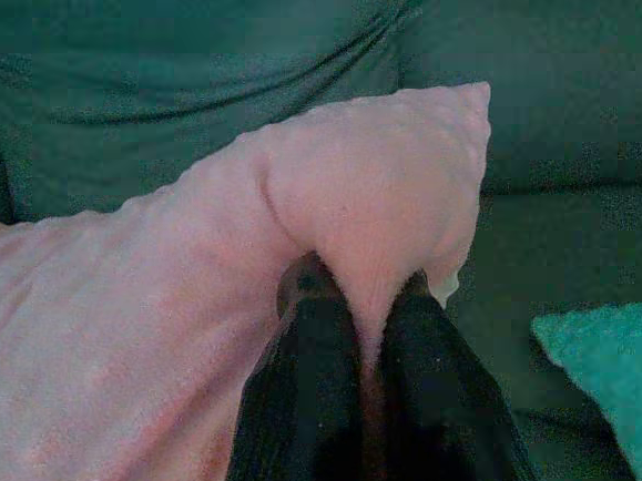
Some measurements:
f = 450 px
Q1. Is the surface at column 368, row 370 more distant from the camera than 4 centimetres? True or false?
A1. true

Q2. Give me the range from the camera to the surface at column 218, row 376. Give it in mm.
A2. 90 millimetres

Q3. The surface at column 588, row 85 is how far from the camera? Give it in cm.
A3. 44.2 centimetres

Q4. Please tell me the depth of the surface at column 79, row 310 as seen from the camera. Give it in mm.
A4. 114 millimetres

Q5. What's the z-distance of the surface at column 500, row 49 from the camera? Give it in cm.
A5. 44.4 centimetres

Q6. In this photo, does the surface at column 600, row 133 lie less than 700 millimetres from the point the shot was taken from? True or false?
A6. true

